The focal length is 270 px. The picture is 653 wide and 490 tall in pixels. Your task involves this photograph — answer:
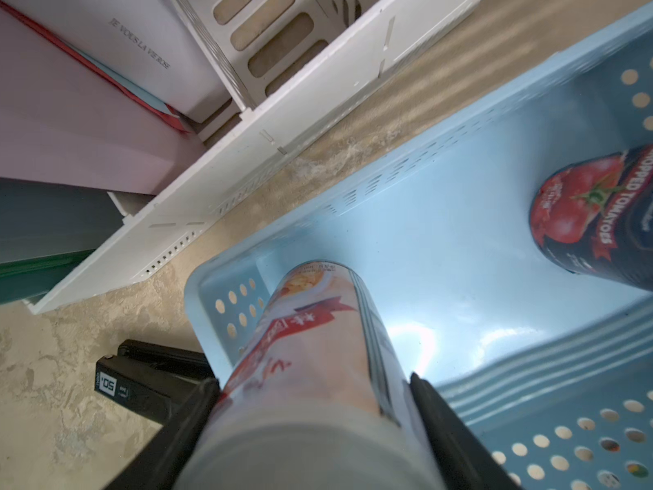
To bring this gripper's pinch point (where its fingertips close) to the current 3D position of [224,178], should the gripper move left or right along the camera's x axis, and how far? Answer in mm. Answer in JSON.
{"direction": "left", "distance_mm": 55}

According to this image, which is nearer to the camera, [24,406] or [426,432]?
[426,432]

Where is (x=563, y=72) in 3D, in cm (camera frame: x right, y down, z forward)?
(11.5, -7.8, 13.6)

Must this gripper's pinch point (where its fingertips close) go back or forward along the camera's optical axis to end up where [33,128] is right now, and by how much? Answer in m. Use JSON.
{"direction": "back", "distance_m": 0.017}

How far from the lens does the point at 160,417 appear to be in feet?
0.622

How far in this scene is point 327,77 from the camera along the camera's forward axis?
131 millimetres

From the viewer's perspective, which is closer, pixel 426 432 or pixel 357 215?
pixel 426 432

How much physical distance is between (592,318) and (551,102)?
0.142 m

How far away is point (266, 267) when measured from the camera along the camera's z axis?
0.694 feet

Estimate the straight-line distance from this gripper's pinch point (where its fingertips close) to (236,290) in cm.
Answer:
9.7

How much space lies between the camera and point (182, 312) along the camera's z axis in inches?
9.15

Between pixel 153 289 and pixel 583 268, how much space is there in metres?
0.310

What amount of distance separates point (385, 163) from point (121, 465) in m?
0.341

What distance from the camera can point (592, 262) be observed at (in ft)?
0.517

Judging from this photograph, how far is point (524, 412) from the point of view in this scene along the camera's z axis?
0.692 feet

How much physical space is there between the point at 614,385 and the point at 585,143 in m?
0.158

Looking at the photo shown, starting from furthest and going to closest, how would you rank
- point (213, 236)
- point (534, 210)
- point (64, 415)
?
point (64, 415)
point (213, 236)
point (534, 210)

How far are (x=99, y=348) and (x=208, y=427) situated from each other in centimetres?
25.5

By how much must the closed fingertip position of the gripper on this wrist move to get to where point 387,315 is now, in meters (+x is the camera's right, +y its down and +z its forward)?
(0.049, 0.001, 0.113)

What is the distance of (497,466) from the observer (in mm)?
64

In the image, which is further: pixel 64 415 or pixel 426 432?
pixel 64 415

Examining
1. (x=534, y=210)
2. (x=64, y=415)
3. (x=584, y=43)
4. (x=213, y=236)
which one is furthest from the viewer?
(x=64, y=415)

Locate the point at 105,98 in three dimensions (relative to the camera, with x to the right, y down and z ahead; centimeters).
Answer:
(-9.7, -6.0, 11.5)

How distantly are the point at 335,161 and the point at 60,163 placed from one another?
153 millimetres

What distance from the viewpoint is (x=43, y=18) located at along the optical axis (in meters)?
0.093

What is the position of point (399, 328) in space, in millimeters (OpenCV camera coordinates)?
(54, 59, 210)

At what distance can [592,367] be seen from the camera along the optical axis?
20.4 centimetres
